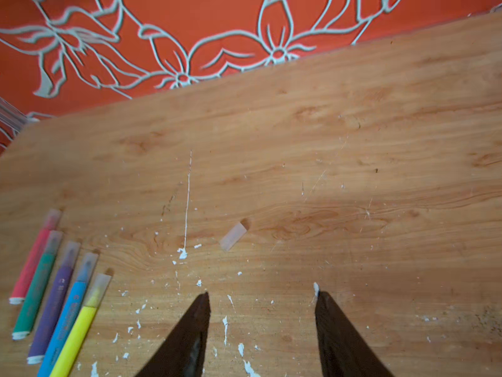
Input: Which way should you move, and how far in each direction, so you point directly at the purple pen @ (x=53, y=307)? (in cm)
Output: Left 26.8 centimeters, then down 16.9 centimeters.
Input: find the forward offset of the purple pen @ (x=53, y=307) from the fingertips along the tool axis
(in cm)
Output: 11.6 centimeters.
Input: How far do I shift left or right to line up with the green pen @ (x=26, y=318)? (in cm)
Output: Left 30.2 centimeters.
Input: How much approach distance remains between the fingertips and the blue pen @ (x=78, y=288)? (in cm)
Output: 12.7 centimeters.
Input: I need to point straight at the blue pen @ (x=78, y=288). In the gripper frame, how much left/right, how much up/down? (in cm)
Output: Left 23.7 centimeters, then down 15.1 centimeters.
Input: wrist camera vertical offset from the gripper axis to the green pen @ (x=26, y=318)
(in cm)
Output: Down 18.1 centimeters.
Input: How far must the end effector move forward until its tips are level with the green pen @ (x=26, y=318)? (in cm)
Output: 10.9 centimeters.
